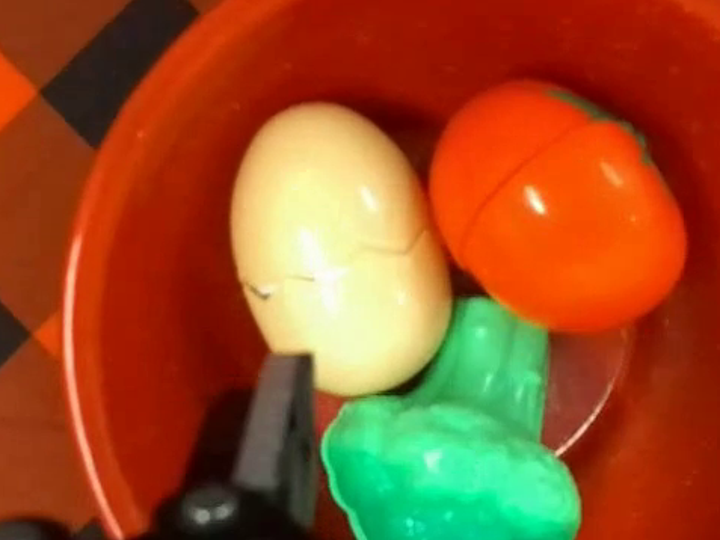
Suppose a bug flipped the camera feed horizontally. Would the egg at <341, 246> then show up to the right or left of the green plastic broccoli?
right

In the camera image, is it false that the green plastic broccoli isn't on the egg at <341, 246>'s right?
yes

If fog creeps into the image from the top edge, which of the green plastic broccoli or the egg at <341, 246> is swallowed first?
the egg

